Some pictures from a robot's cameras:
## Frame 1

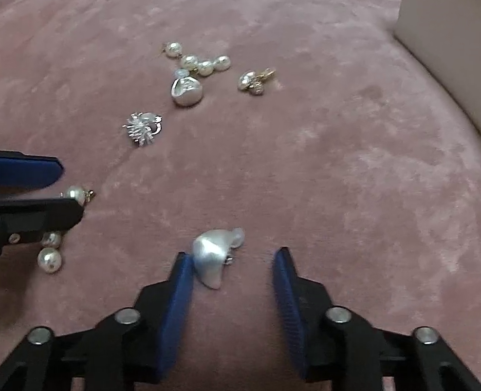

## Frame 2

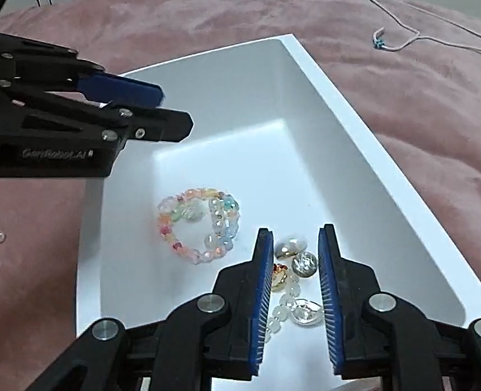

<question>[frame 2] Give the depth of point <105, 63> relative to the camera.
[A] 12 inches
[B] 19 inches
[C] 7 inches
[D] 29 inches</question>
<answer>[B] 19 inches</answer>
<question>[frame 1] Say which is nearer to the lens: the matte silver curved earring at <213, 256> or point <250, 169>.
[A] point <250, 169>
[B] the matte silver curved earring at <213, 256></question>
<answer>[B] the matte silver curved earring at <213, 256></answer>
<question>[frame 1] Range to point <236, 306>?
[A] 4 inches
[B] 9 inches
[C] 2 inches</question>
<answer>[A] 4 inches</answer>
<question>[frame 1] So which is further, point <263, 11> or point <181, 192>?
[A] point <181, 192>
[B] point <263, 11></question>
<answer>[B] point <263, 11></answer>
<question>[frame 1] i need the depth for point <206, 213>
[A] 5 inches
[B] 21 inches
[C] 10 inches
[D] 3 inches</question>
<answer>[A] 5 inches</answer>
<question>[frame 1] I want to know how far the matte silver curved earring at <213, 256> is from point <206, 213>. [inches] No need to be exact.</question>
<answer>1 inch</answer>
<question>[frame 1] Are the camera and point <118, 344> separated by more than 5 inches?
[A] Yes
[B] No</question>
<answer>[B] No</answer>
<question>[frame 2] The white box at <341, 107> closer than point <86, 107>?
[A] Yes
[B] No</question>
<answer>[B] No</answer>
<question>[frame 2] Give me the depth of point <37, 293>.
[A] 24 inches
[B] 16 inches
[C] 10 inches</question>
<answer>[C] 10 inches</answer>
